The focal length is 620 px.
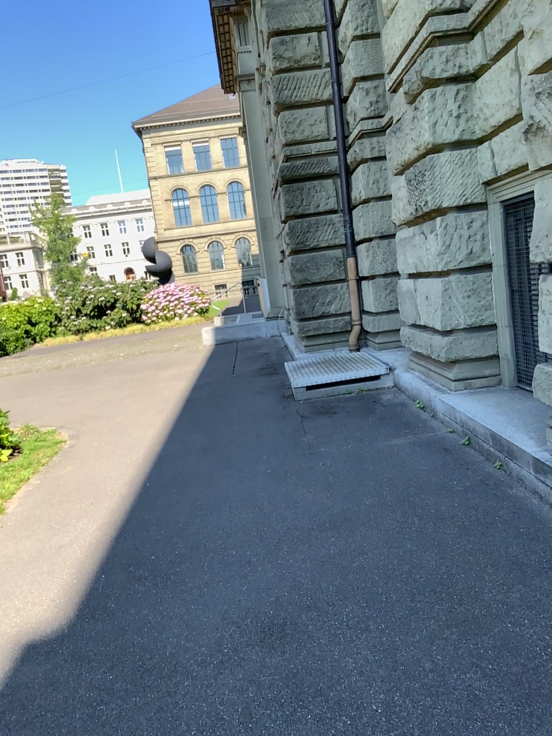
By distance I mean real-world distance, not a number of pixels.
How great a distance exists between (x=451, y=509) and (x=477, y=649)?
1.30 metres

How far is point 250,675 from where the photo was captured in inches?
91.9

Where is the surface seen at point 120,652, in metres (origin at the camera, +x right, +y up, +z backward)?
(-0.65, -1.23, -2.59)

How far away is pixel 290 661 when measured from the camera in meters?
2.38

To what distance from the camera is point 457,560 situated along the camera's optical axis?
2963 millimetres

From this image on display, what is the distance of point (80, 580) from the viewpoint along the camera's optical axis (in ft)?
10.7

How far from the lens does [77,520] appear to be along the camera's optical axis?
4.19 m

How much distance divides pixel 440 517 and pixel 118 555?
1.85m

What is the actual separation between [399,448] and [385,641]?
246cm

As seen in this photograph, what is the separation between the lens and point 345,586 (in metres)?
2.87

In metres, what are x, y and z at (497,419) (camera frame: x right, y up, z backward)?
(1.60, -0.43, -4.42)

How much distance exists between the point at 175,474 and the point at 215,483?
467 mm

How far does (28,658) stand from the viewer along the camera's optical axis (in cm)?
264

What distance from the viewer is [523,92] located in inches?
133

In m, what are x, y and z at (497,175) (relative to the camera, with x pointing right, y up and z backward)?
(1.68, 1.39, -4.65)

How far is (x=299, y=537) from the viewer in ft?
11.4

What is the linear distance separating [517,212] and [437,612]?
339 centimetres

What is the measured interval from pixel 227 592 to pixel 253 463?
1.93 meters
